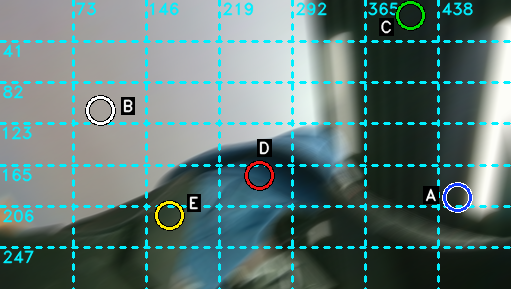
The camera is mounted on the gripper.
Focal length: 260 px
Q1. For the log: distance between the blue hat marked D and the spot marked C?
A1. 211.6 cm

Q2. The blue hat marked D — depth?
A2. 14.8 cm

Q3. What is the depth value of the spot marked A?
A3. 197.2 cm

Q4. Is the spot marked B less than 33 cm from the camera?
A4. no

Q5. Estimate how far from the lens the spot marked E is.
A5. 10.6 cm

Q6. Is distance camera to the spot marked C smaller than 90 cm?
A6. no

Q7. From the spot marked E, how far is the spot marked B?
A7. 67.6 cm

